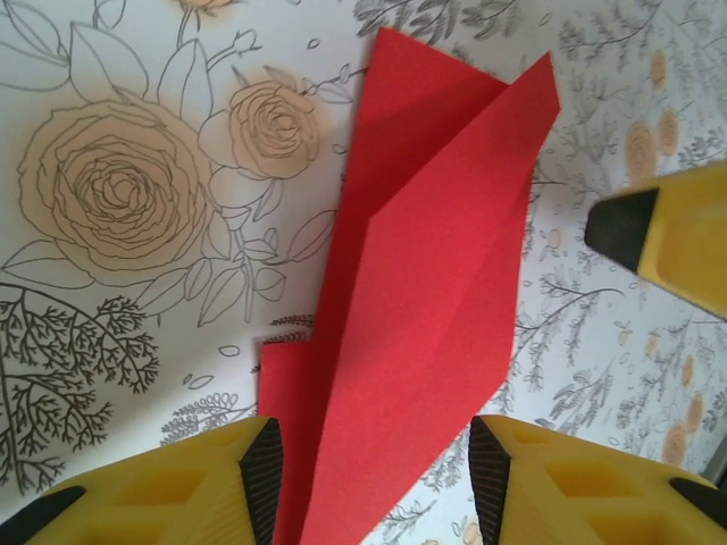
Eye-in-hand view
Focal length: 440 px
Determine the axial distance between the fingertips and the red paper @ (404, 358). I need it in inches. 1.5
